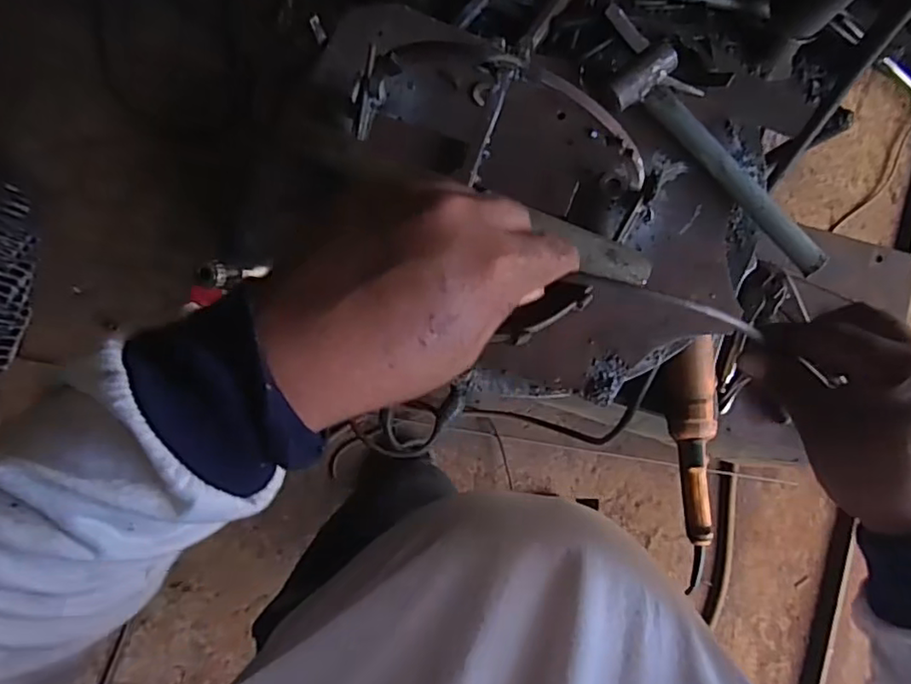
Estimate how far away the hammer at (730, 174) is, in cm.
53.9
